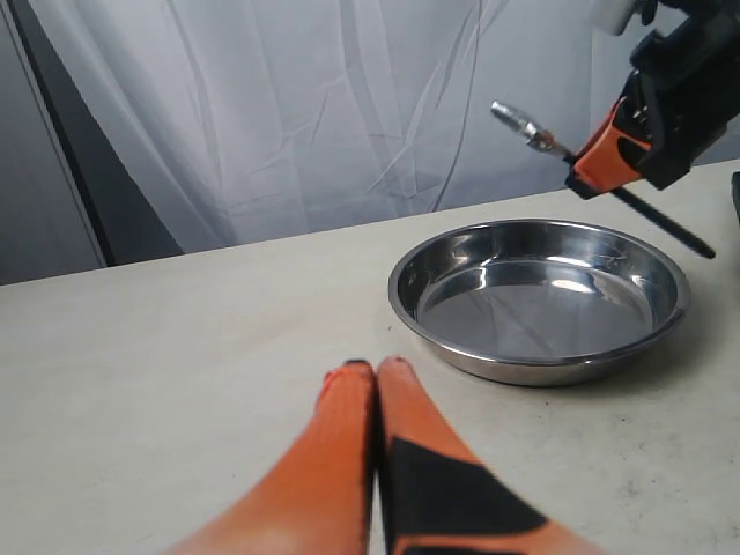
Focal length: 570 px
Checking: how far is the spot at pixel (436, 304) from my camera right now?
approximately 53.3 centimetres
Not the pixel distance, the real one: how far is the spot at pixel (111, 235) from the spot at pixel (56, 478)?
approximately 55.0 centimetres
How far are the spot at pixel (324, 237) and the spot at pixel (436, 304) from each other?
approximately 23.6 centimetres
what is distance between the spot at pixel (217, 383) and the spot at pixel (131, 384)
approximately 7.8 centimetres
delta depth the spot at pixel (111, 235) vs the spot at pixel (131, 384)?
approximately 39.7 centimetres
Need depth of the spot at pixel (217, 383) from the camera.
approximately 47.4 centimetres
Tell me the distance from the camera to the spot at pixel (324, 237).
approximately 72.5 centimetres
